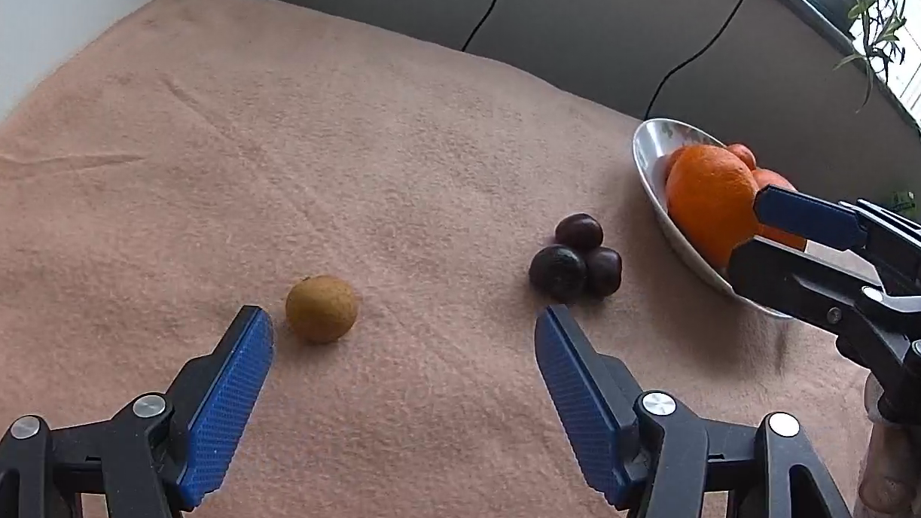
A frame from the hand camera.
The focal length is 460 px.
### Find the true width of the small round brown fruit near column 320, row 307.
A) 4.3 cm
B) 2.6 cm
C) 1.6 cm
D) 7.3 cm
B

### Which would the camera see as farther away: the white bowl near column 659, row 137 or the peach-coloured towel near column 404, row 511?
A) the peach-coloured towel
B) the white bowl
B

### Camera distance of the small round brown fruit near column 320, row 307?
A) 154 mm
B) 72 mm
A

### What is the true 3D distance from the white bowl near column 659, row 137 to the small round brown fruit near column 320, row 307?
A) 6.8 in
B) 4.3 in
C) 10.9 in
C

